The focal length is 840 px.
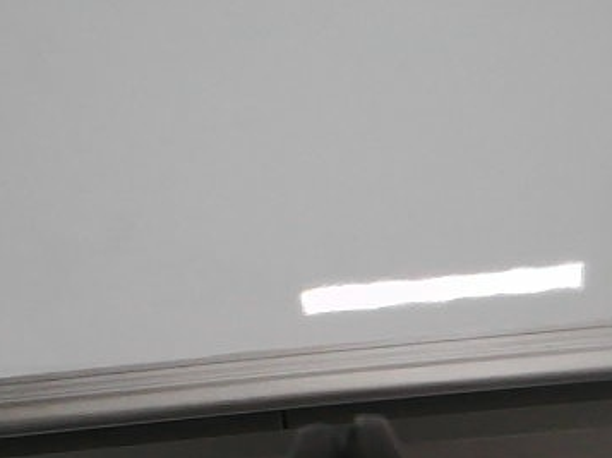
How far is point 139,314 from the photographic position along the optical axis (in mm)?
315

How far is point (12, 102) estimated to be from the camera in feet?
1.086

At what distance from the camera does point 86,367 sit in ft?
1.033

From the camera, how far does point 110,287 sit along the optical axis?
1.042 feet

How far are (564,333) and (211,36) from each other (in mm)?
172

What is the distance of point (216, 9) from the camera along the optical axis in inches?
12.85

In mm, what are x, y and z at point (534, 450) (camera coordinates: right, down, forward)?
(92, 90, 334)

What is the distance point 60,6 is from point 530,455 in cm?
25.7

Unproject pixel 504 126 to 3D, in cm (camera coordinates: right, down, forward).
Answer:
(7.4, -3.8, 31.0)

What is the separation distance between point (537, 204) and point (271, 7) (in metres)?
0.125

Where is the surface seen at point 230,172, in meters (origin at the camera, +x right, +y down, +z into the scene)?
(-0.028, -0.021, 0.318)

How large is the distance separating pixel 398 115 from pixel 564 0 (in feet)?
0.245

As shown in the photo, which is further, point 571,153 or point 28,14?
point 28,14

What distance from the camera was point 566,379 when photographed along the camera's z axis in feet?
0.968

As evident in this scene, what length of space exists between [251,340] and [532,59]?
0.147m

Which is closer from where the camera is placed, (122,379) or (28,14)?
(122,379)

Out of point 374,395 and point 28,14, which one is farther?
point 28,14

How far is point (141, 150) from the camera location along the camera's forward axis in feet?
1.060

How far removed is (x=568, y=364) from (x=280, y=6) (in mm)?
171

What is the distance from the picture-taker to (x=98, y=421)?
1.007 feet

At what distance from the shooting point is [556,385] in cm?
29.8
